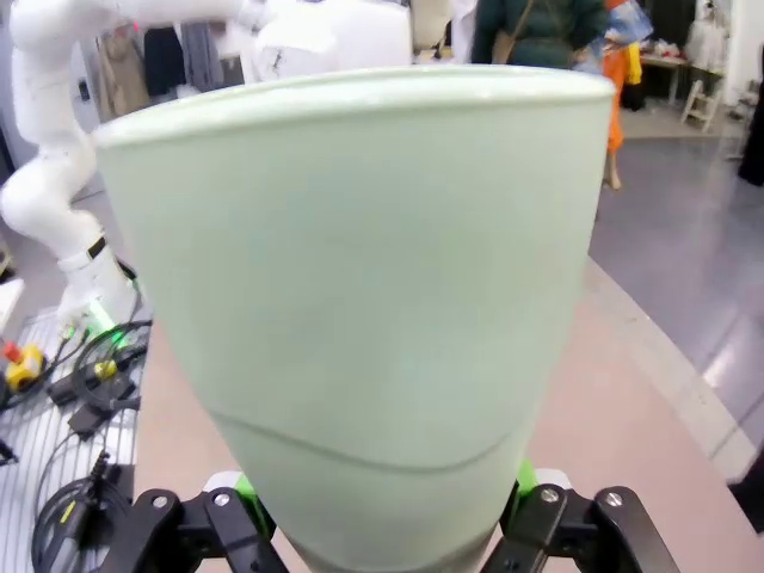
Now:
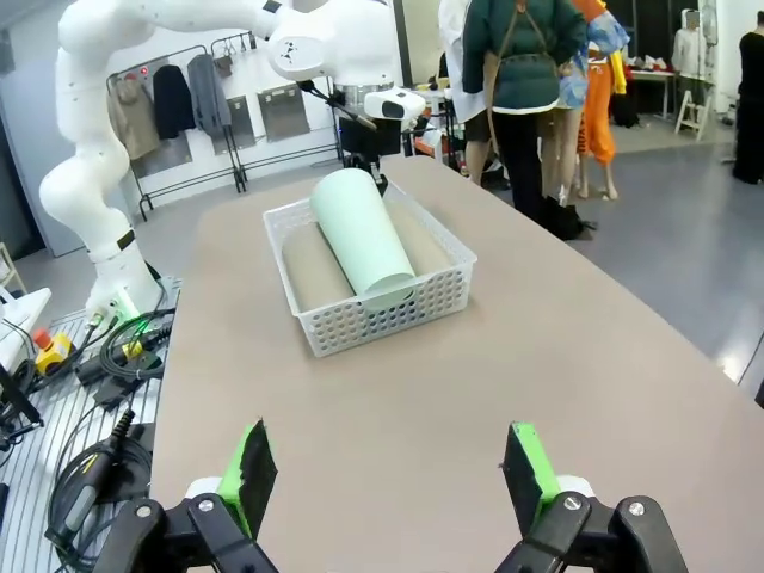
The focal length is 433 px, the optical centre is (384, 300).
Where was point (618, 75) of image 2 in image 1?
[634, 65]
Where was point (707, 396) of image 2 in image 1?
[709, 513]
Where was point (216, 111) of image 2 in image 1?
[208, 69]
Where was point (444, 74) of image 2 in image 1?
[448, 43]
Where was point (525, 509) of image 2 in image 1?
on the gripper
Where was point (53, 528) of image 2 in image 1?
out of view
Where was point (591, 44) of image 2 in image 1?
[608, 33]
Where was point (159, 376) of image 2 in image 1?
[134, 407]
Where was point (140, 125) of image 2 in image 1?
[129, 82]
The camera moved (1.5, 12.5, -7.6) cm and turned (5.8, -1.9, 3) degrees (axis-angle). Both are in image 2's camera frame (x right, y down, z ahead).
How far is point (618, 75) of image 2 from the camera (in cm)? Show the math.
In image 1: (634, 65)
Lens distortion: too large to triangulate
Estimated depth ≈ 211.5 cm
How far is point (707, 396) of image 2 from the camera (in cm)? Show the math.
In image 1: (709, 513)
Lens distortion: too large to triangulate
Estimated depth ≈ 34.4 cm
